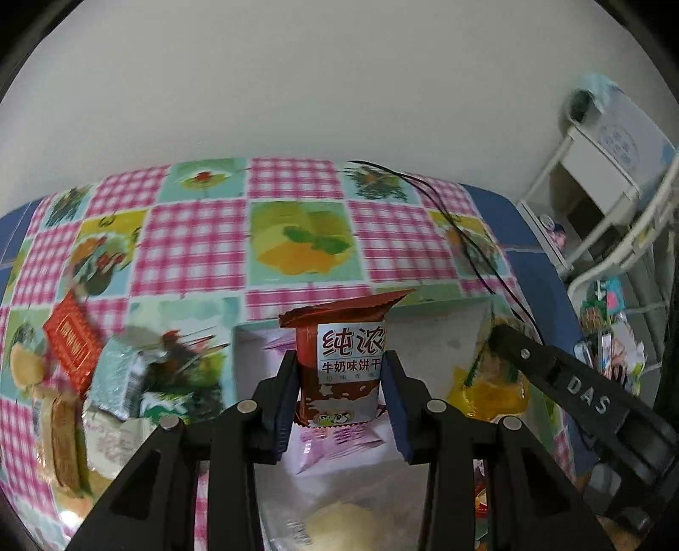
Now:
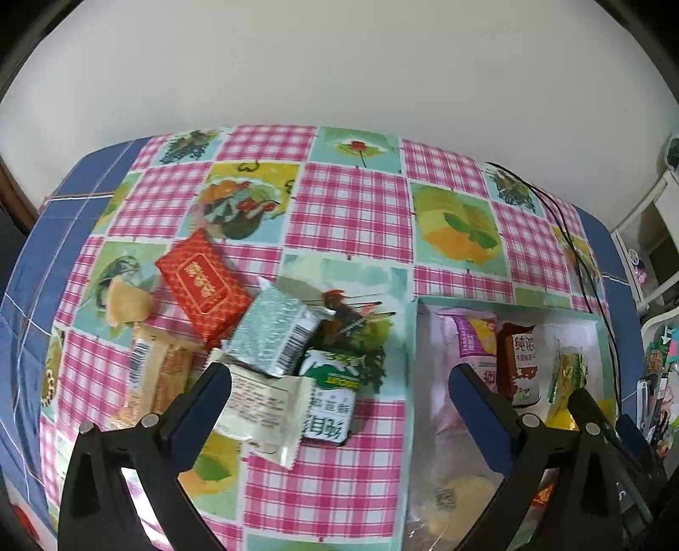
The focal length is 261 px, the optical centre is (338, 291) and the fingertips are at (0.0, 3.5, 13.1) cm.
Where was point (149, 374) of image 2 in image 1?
[45, 427]
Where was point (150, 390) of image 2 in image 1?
[48, 441]
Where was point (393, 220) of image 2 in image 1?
[228, 248]
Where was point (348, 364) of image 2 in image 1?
[176, 402]
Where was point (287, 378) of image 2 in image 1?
[130, 420]
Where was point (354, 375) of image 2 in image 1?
[183, 413]
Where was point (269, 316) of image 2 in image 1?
[112, 366]
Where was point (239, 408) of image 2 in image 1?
[104, 450]
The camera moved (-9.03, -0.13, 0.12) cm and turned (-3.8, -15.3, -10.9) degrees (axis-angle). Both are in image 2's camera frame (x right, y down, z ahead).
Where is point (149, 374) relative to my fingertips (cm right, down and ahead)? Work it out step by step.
Match in image 1: (45, 427)
Lens distortion: too large to triangulate
Estimated depth ≈ 14.7 cm
Right of the camera ≈ -13.8 cm
Down from the camera ≈ 6.1 cm
Offset = (right, down, depth) − fingertips = (-13.8, 6.1, 14.7) − (0.0, 3.5, 13.1) = (-13.8, 2.6, 1.6) cm
If I closed now, would that point be between the fingertips? no
